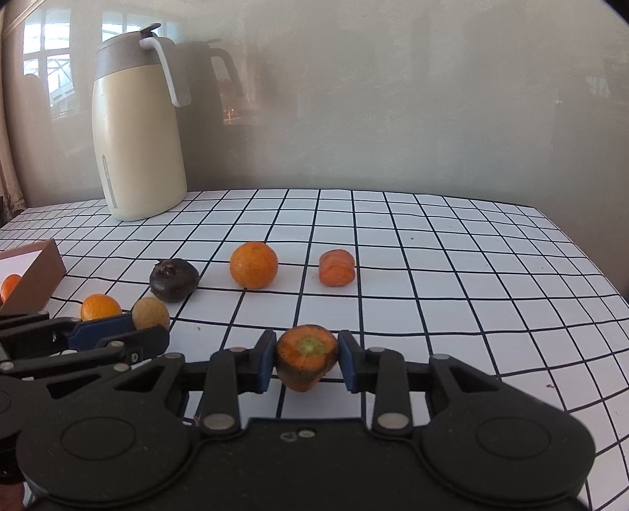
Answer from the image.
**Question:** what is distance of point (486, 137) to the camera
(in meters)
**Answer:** 0.394

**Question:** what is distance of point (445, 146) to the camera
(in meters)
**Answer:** 0.413

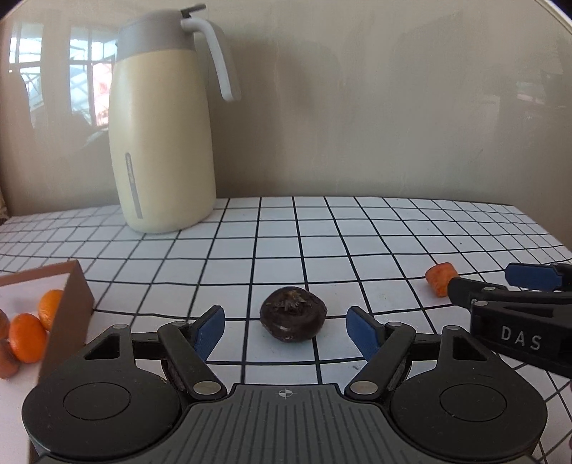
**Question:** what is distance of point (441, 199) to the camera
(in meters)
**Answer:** 0.409

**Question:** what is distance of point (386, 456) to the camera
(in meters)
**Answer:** 0.037

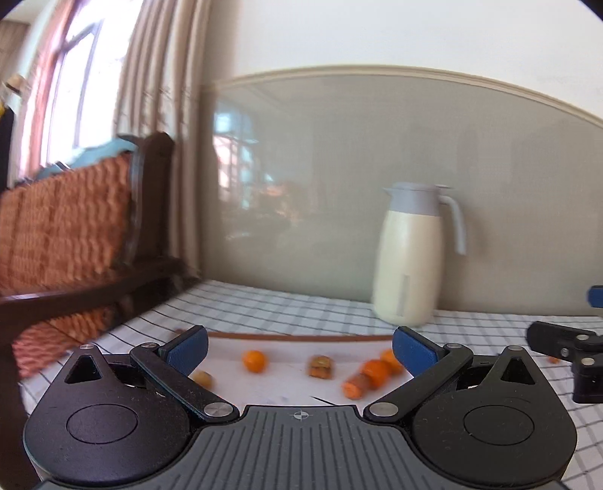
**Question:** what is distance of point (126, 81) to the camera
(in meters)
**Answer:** 0.639

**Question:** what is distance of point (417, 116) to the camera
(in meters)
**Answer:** 0.553

